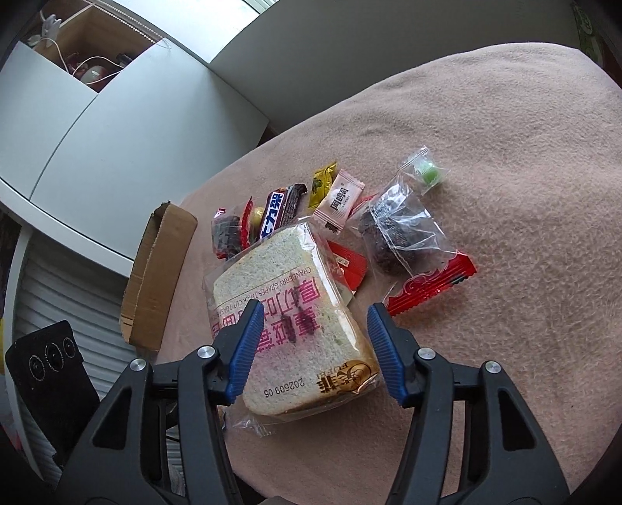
**If I'm looking through this camera, how far away is the spot at x=404, y=216?**
12.0 cm

**Which lies at a shorter distance from the camera: the spot at x=398, y=133 or the spot at x=289, y=48?**
the spot at x=398, y=133

**Which sits further from the lens, the spot at x=470, y=73 or the spot at x=336, y=56?**
the spot at x=336, y=56

**The spot at x=378, y=147 vs the spot at x=238, y=355: is the first one farther from the camera? (yes/no)**
yes

**Determine the distance from the spot at x=470, y=73 to the spot at x=238, y=355.**
27.1 cm

